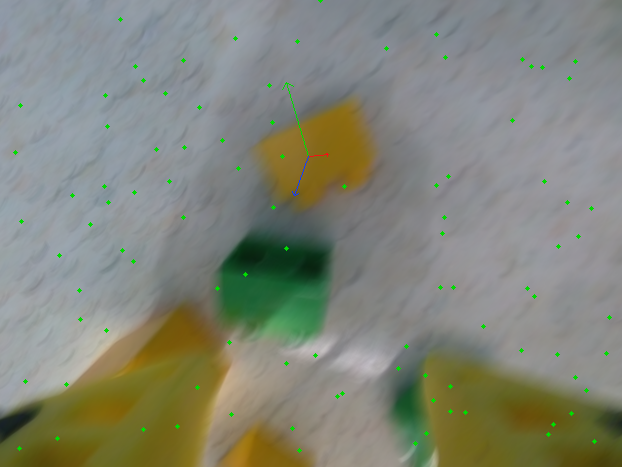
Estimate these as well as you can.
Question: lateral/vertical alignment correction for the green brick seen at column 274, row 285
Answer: left: 1.2 centimeters; up: 1.2 centimeters

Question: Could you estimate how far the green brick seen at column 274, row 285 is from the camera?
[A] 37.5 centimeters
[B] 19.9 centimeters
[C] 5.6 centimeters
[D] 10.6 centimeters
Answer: [D] 10.6 centimeters

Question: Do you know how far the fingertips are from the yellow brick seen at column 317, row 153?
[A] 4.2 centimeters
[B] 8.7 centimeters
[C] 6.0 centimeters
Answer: [C] 6.0 centimeters

